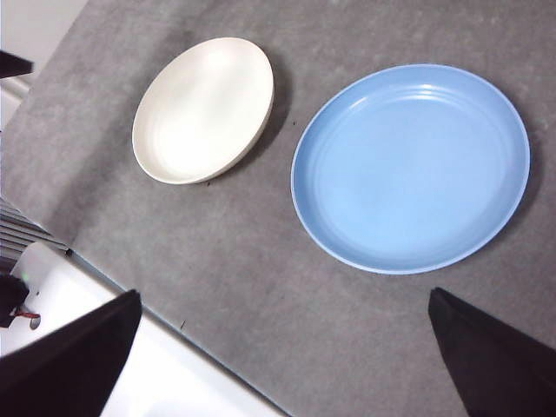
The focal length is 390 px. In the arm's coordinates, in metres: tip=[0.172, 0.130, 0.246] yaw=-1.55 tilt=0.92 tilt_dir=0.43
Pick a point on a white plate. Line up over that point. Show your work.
White plate: at (205, 109)
Where the gripper would land: (417, 359)
Error right in the picture: about -0.215 m
Error up in the picture: about 0.303 m
Picture right, in the arm's axes = (cos(yaw), sin(yaw)) = (cos(-1.55), sin(-1.55)) = (0.021, -1.000)
Picture up, in the arm's axes = (-sin(yaw), cos(yaw)) = (1.000, 0.021)
Move = error right * picture right + error up * picture up = -0.215 * (0.021, -1.000) + 0.303 * (1.000, 0.021) = (0.298, 0.221) m
Goal = tip + move = (0.172, 0.130) + (0.298, 0.221) = (0.470, 0.351) m
Length of the move = sqrt(0.298^2 + 0.221^2) = 0.371 m
Already lined up (within 0.02 m)? 0.371 >= 0.02, so no
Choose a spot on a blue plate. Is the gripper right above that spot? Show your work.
Blue plate: at (407, 170)
Where the gripper would land: (417, 359)
Error right in the picture: about 0.015 m (measured parallel to the ground, though from here the point appears left of the landing spot)
Error up in the picture: about 0.159 m
Picture right, in the arm's axes = (cos(yaw), sin(yaw)) = (cos(-1.55), sin(-1.55)) = (0.021, -1.000)
Picture up, in the arm's axes = (-sin(yaw), cos(yaw)) = (1.000, 0.021)
Move = error right * picture right + error up * picture up = 0.015 * (0.021, -1.000) + 0.159 * (1.000, 0.021) = (0.159, -0.012) m
Goal = tip + move = (0.172, 0.130) + (0.159, -0.012) = (0.331, 0.118) m
Length of the move = sqrt(0.159^2 + (-0.012)^2) = 0.159 m
Lined up (within 0.02 m)? 0.159 >= 0.02, so no
